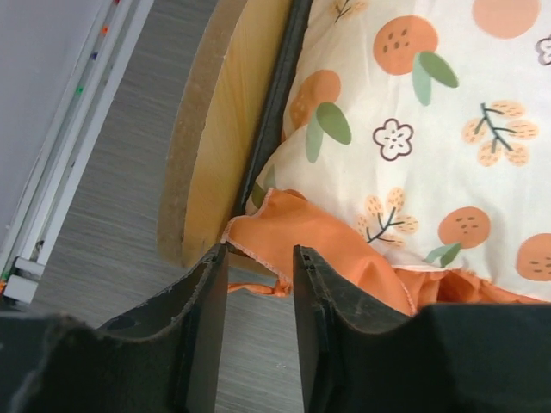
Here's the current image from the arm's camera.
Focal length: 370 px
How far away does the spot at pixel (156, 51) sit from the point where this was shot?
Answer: Approx. 38.4 cm.
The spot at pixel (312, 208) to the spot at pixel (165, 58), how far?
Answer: Approx. 26.4 cm.
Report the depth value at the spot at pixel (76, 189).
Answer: Approx. 36.9 cm.
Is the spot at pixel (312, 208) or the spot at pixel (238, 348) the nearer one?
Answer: The spot at pixel (312, 208).
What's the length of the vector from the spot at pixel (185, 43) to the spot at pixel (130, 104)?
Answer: Approx. 8.6 cm.
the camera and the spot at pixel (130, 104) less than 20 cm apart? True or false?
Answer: False.
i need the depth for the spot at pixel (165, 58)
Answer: Approx. 38.3 cm.
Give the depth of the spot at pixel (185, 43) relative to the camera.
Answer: Approx. 38.6 cm.
